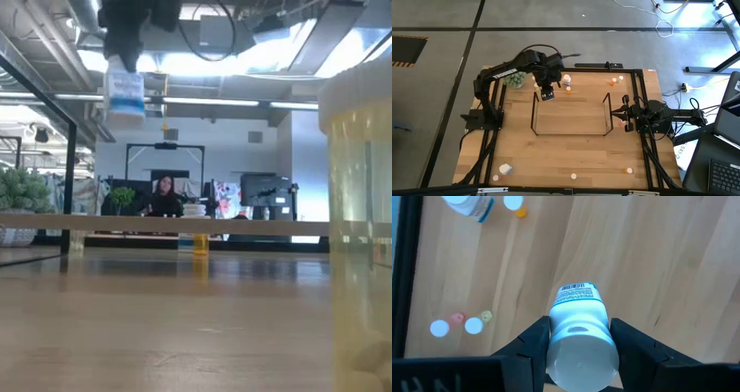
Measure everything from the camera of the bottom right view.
1. please estimate depth for the white medicine bottle located at column 579, row 334
(in m) Use a full sentence.
The distance from the camera to the white medicine bottle located at column 579, row 334 is 0.084 m.
2. please estimate depth for point column 699, row 343
(in m) Use a full sentence.
The distance from the camera to point column 699, row 343 is 0.389 m.
3. please estimate depth for point column 482, row 255
(in m) Use a full sentence.
The distance from the camera to point column 482, row 255 is 0.322 m.
4. please estimate depth for point column 543, row 330
(in m) Use a full sentence.
The distance from the camera to point column 543, row 330 is 0.083 m.
5. please estimate depth for point column 729, row 218
(in m) Use a full sentence.
The distance from the camera to point column 729, row 218 is 0.337 m.
6. please estimate depth for point column 690, row 289
(in m) Use a full sentence.
The distance from the camera to point column 690, row 289 is 0.361 m.
7. Determine the distance from point column 563, row 299 to the white medicine bottle located at column 579, row 334. (in m) Use a full sentence.
Going straight from point column 563, row 299 to the white medicine bottle located at column 579, row 334 covers 0.039 m.
8. Which has the larger distance to the camera, point column 563, row 299 or point column 598, row 270? Use a full sentence.
Between point column 563, row 299 and point column 598, row 270, the greater distance from the camera belongs to point column 598, row 270.
